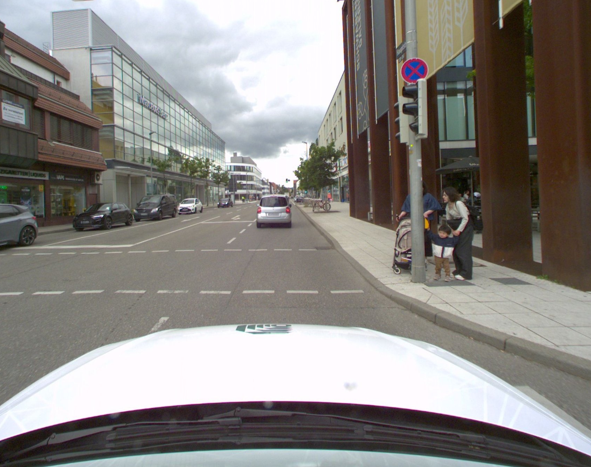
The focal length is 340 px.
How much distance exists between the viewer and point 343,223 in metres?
15.5

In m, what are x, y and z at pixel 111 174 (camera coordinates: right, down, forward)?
(-18.37, -5.73, 31.24)

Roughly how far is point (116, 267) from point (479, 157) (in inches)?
318

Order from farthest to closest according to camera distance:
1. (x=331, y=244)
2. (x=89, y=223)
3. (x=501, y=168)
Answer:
(x=89, y=223)
(x=331, y=244)
(x=501, y=168)

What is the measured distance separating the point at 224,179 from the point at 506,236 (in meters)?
60.0

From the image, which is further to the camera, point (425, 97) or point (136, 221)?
point (136, 221)

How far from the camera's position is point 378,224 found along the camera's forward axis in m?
15.0

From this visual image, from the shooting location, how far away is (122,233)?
46.7 ft

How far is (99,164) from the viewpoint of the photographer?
22.1 meters

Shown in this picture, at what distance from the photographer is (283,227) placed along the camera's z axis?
15.3m

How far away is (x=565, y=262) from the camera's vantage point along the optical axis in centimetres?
549

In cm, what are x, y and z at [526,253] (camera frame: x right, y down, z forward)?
(447, 34, 728)

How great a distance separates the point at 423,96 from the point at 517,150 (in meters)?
3.03

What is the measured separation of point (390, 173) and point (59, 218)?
19424 mm

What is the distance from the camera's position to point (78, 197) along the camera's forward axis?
2223 centimetres

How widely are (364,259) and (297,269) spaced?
5.38 ft

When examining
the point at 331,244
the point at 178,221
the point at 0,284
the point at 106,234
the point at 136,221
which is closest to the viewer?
the point at 0,284

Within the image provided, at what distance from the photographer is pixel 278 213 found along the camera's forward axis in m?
15.1

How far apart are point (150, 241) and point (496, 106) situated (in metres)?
10.3

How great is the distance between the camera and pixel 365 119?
16978mm

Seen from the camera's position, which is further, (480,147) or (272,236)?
(272,236)

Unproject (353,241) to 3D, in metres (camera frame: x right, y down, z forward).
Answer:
(1.63, 0.21, 10.24)

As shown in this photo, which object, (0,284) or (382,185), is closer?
(0,284)
